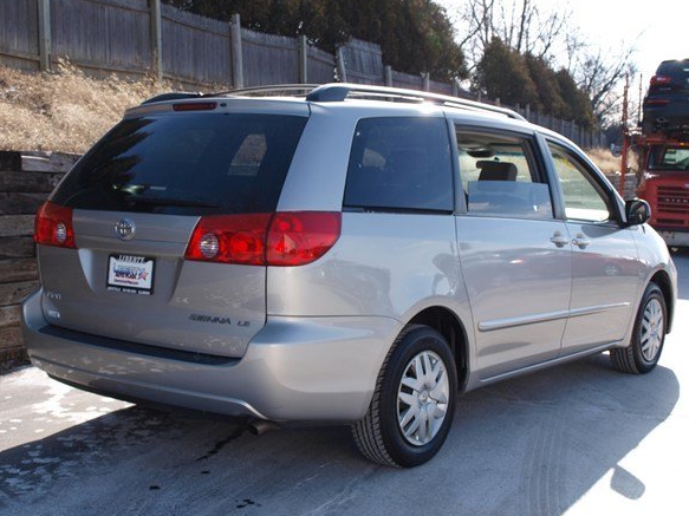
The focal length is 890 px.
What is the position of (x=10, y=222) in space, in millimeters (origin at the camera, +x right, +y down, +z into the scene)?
(-2348, -249, 6224)

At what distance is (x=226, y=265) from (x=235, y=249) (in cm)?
8

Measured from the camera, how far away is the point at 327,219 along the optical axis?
157 inches

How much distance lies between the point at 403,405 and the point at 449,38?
2677cm

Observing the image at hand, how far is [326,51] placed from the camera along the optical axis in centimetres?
2164

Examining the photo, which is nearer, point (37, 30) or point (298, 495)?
point (298, 495)

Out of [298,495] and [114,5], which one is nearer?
[298,495]

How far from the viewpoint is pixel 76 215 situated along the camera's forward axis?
4.37m

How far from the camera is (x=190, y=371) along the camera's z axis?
3.91 meters

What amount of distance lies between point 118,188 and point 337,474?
1.79 meters

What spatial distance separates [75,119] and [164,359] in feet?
28.1

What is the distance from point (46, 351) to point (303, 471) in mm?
1428

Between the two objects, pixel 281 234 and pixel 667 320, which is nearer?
pixel 281 234

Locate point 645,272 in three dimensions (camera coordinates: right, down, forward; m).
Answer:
(2.22, 0.10, 6.52)

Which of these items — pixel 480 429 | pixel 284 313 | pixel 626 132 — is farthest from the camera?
pixel 626 132

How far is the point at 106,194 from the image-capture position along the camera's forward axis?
172 inches

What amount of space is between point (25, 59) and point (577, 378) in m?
10.3

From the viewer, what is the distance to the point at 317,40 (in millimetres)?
21326

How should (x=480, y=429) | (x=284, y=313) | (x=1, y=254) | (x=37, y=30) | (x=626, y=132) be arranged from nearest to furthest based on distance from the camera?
(x=284, y=313), (x=480, y=429), (x=1, y=254), (x=37, y=30), (x=626, y=132)

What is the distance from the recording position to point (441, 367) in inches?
183

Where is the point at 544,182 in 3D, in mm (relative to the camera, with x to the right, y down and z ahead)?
(1258, -476, 5593)

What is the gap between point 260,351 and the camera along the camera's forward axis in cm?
378

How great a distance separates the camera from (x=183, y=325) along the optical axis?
3.97 meters
